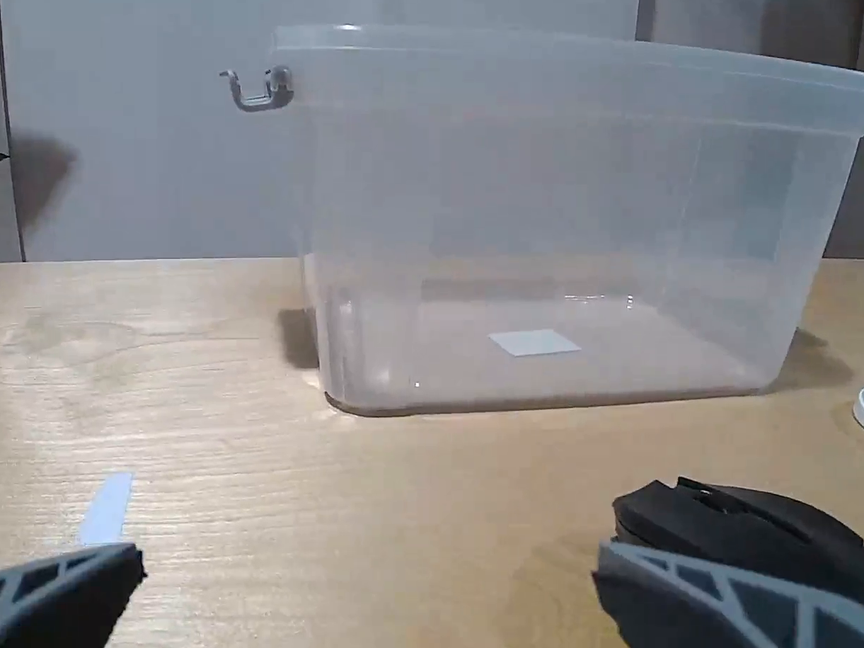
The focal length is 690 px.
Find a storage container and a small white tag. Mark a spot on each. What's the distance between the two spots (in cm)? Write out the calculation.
Storage container: pixel (555, 216), depth ≈ 28.4 cm
Small white tag: pixel (523, 343), depth ≈ 31.2 cm
Offset in the image plane ≈ 5.3 cm
Depth offset = 31.2 - 28.4 = 2.8 cm
Total distance = sqrt(offset in the image plane^2 + depth offset^2) = sqrt(5.3^2 + 2.8^2) = 6.0 cm
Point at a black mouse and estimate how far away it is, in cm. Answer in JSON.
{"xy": [744, 528], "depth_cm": 18.3}
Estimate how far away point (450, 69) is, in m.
0.244
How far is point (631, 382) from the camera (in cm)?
33.3
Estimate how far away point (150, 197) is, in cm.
149.2
